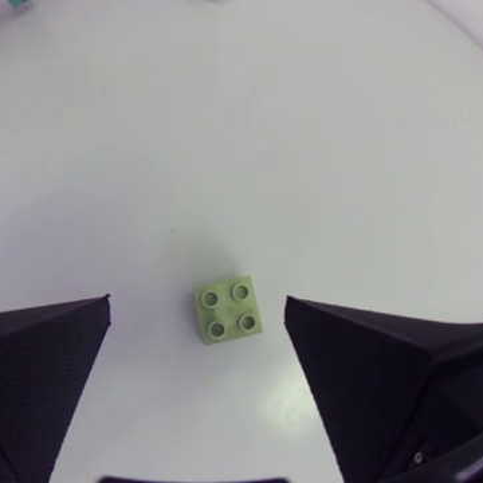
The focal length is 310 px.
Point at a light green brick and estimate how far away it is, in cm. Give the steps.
Position in the image: (231, 311)
Edge pixels: (198, 316), (256, 303)
Apparent size = √((256 - 198)² + (316 - 303)²) = 59 px
Physical size ≈ 3.2 cm
Depth = focal length · physical size / apparent size = 310 · 3.2 / 59 = 16.8 cm
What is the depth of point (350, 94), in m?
0.226
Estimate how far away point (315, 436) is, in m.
0.148
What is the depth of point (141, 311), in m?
0.172
